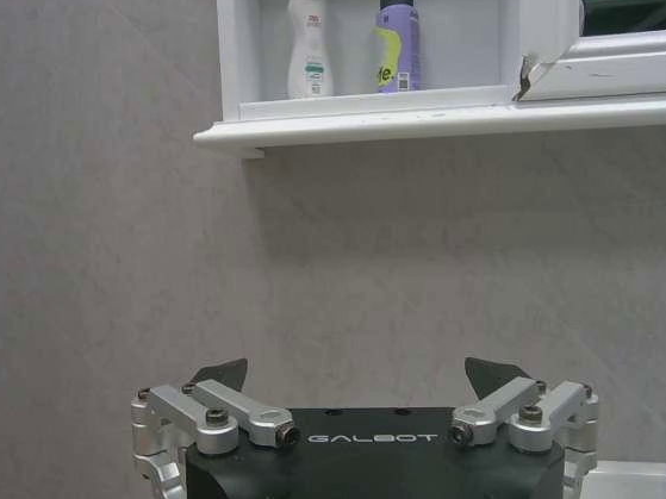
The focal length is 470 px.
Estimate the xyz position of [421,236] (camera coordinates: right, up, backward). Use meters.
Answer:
(0.101, 0.015, -0.535)

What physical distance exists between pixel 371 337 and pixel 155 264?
28.4 cm

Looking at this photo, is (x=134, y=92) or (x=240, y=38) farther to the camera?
(x=134, y=92)

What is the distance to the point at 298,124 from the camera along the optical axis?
441mm

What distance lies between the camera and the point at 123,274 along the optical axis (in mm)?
596

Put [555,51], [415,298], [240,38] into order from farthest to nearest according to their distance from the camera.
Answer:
[415,298] > [240,38] > [555,51]

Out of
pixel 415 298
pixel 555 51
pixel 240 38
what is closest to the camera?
pixel 555 51

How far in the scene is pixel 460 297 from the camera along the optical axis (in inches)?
21.05

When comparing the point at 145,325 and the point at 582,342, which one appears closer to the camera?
the point at 582,342

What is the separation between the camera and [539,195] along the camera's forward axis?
20.25 inches

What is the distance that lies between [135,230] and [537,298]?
49.0 cm

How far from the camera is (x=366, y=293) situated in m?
0.550

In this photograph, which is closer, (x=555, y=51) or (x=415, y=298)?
(x=555, y=51)

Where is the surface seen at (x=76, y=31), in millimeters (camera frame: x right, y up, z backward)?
(-316, 269, -577)

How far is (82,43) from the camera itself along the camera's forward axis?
577 mm

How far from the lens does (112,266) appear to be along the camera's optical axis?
597mm

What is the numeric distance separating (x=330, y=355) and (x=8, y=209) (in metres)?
0.465

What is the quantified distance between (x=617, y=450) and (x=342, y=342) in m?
0.339

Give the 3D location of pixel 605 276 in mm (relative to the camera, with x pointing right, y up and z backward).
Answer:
(301, -30, -511)

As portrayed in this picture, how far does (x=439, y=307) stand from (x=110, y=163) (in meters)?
0.440

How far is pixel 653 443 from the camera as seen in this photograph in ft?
1.700

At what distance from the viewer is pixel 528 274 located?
522 mm

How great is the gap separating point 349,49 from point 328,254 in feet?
0.775
